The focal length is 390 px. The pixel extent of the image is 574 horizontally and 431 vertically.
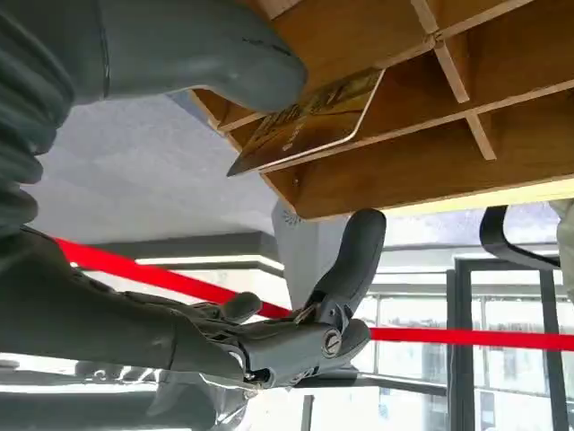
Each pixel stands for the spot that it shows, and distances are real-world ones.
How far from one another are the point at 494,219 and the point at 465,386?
7.261 feet

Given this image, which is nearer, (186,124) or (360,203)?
(360,203)

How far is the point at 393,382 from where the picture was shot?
310.0cm

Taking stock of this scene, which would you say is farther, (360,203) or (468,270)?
(468,270)

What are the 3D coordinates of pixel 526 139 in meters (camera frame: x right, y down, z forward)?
(0.084, -0.027, 0.133)

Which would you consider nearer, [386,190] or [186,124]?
[386,190]

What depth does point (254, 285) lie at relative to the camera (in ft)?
12.064

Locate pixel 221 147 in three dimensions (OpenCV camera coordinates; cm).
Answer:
(-36.1, -37.2, 214.9)

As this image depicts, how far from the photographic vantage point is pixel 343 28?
0.468ft

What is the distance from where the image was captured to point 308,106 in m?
0.139

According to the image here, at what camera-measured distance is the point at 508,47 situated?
12.1 centimetres

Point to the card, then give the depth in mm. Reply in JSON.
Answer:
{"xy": [309, 121], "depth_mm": 130}

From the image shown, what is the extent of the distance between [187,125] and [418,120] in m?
1.958

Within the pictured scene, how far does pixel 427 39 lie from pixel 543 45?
0.117 feet

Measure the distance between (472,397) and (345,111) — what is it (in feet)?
9.877

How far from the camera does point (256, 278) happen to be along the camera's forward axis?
369.3cm

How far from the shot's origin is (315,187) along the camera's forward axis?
19.7 cm

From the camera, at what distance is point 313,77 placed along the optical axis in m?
0.145
